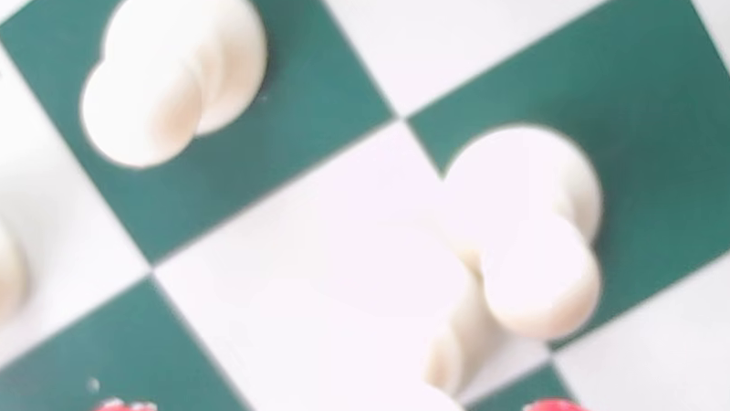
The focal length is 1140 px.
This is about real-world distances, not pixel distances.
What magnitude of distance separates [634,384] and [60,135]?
8.3 centimetres

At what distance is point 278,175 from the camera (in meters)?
0.140

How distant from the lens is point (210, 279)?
0.475ft

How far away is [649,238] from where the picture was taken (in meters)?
0.141

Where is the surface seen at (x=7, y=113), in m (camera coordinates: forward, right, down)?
(0.138, -0.046, -0.012)

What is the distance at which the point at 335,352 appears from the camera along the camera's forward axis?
14.7 cm

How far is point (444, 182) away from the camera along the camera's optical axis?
0.140 meters

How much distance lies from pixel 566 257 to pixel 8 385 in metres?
0.083

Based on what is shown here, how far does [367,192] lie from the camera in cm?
14.0

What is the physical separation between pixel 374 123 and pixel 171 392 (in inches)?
1.83

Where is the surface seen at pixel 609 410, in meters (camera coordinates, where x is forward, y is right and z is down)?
(0.149, 0.033, 0.028)

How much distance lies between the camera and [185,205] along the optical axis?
0.465ft

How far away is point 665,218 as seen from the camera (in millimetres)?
140

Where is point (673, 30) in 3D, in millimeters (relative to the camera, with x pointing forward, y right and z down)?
(133, 38, -21)

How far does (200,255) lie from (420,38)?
0.129 feet

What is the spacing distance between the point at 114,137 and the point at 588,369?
7.2 cm

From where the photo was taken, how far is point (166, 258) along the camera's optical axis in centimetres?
14.4

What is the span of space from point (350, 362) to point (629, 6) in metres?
0.058
